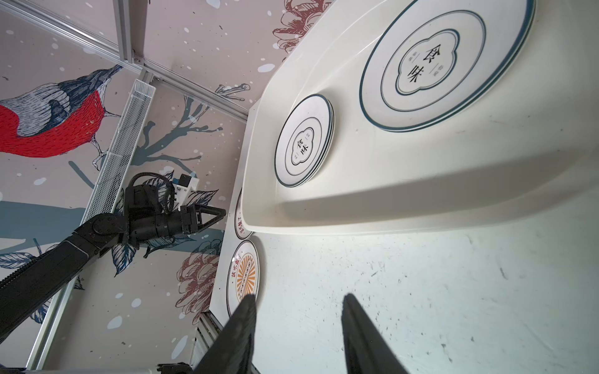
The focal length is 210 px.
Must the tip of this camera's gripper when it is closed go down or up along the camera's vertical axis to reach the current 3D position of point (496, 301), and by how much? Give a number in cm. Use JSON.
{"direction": "down", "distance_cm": 4.0}

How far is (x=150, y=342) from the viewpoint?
644 mm

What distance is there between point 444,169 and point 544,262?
0.329 ft

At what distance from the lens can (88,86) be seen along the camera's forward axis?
631mm

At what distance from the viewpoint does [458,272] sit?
0.642ft

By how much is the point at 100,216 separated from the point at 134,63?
49.7cm

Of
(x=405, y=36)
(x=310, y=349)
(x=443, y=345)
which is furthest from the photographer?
(x=310, y=349)

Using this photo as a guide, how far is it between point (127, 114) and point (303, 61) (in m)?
0.573

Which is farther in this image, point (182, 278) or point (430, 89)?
point (182, 278)

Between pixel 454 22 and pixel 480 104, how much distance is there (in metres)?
0.101

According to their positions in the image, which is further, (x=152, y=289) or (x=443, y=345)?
(x=152, y=289)

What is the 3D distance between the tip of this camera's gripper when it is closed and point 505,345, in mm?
187

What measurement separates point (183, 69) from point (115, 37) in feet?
0.604

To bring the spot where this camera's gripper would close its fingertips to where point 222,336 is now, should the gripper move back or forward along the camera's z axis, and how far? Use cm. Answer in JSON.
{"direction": "back", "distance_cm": 2.5}

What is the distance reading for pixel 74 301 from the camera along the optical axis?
22.17 inches

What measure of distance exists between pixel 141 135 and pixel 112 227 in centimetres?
36.0

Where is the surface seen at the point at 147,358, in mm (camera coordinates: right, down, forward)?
(-457, 495, 635)

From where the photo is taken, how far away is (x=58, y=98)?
1.943 feet

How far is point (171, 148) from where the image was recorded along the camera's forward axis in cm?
74.5

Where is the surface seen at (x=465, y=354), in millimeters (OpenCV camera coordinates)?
(142, 137, 179)

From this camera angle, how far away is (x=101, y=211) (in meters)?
0.583

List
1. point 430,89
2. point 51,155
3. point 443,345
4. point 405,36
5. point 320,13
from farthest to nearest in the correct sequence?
point 51,155
point 320,13
point 405,36
point 430,89
point 443,345

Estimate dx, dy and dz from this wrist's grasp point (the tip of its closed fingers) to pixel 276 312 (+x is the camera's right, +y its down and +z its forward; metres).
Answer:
(-0.039, 0.178, 0.303)

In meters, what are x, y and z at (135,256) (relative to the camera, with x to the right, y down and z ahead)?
(-0.504, 0.211, 0.648)

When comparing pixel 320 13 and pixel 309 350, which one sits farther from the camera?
pixel 320 13

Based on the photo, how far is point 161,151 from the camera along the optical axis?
725mm

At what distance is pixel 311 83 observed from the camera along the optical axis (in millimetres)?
457
